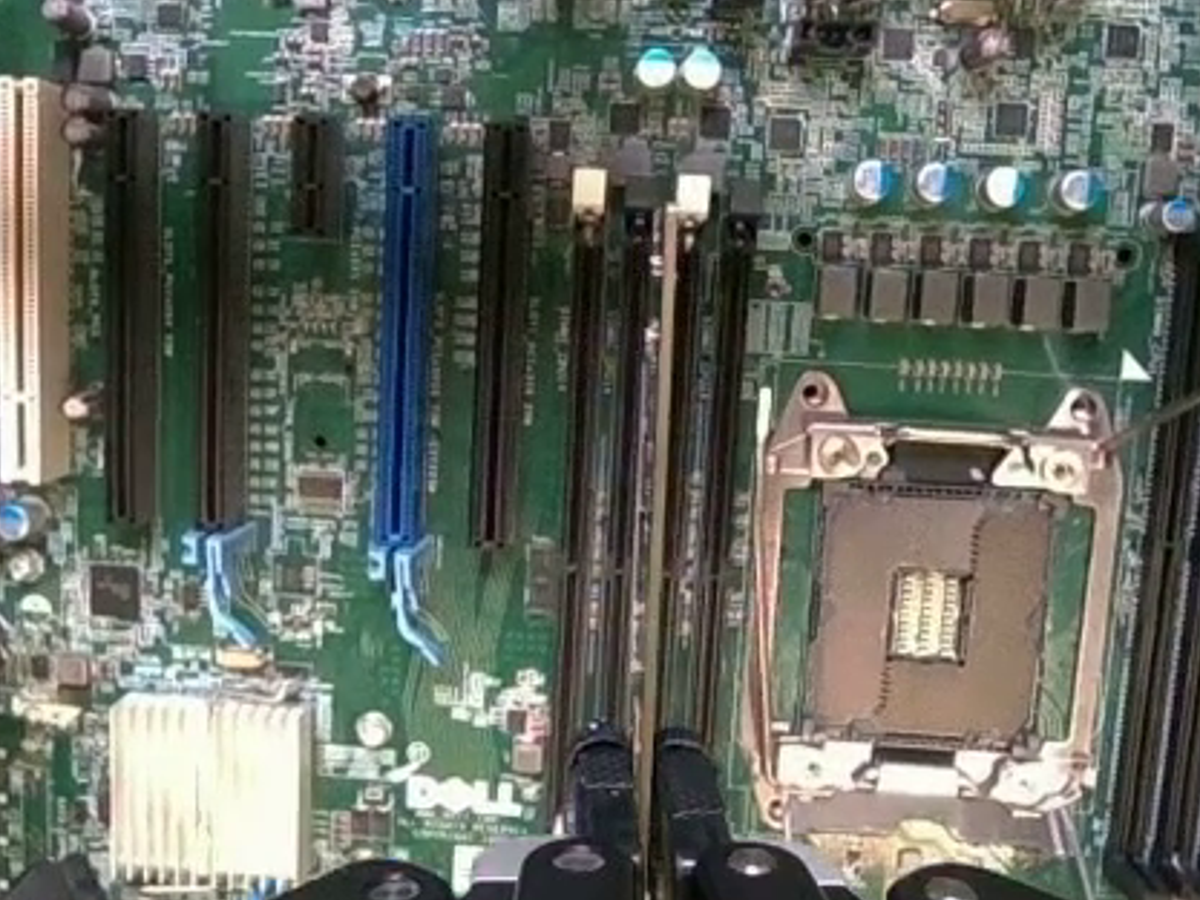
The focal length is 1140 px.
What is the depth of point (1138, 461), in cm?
23.9
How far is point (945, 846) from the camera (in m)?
0.249
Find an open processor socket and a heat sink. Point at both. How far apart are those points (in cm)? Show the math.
Open processor socket: at (942, 608), depth ≈ 24.6 cm
Heat sink: at (211, 780), depth ≈ 25.4 cm
Gap in the image plane ≈ 16.6 cm
Depth gap = 25.4 - 24.6 = 0.8 cm
Distance = √(gap in the image plane² + depth gap²) = √(16.6² + 0.8²) = 16.6 cm
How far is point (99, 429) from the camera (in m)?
0.255
